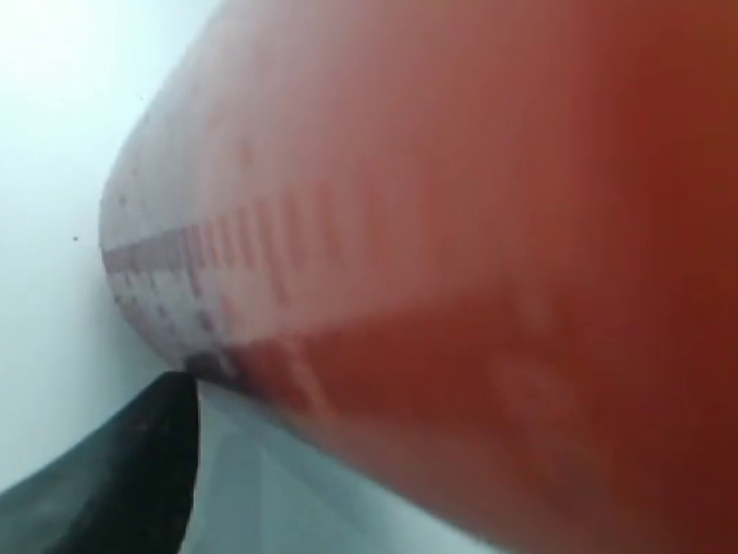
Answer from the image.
The z-distance from the camera to the point at [7, 105] is 164 mm.
The z-distance from the camera to the point at [41, 526] is 74 mm.
The z-distance from the camera to the point at [54, 102] is 170 mm.
The z-distance from the camera to the point at [71, 385] is 147 mm.
The z-distance from the camera to the point at [13, 311] is 147 mm.
The z-distance from the camera to the point at [101, 146] is 171 mm.
The distance between the lens and the point at [17, 108] is 164 mm.
